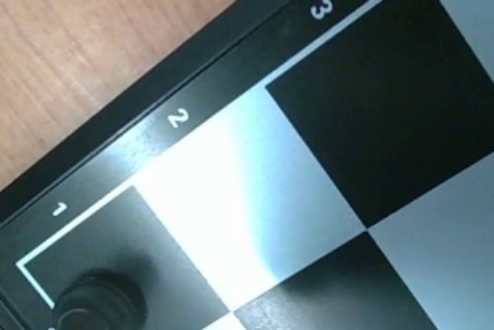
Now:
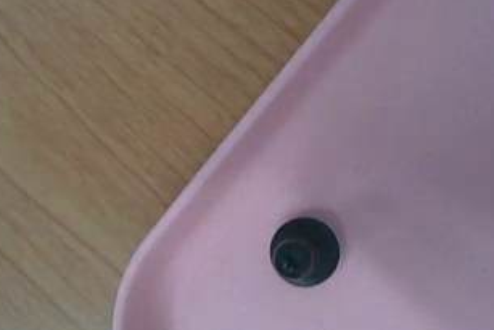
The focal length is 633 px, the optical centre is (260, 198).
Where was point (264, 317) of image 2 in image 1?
out of view
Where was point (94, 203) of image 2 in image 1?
out of view
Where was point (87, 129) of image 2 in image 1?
out of view
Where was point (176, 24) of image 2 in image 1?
out of view
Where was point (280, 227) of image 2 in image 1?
out of view
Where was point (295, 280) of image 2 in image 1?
out of view
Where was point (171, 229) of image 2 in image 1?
out of view
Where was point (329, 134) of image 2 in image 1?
out of view
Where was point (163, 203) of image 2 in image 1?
out of view
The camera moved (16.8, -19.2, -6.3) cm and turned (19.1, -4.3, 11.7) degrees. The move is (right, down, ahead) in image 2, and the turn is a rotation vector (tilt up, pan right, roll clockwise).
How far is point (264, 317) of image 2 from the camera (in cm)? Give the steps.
Match in image 1: out of view, so can't triangulate
Depth by eye ≈ 14.8 cm
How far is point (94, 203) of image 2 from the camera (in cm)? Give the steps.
Match in image 1: out of view, so can't triangulate
Depth by eye ≈ 16.0 cm
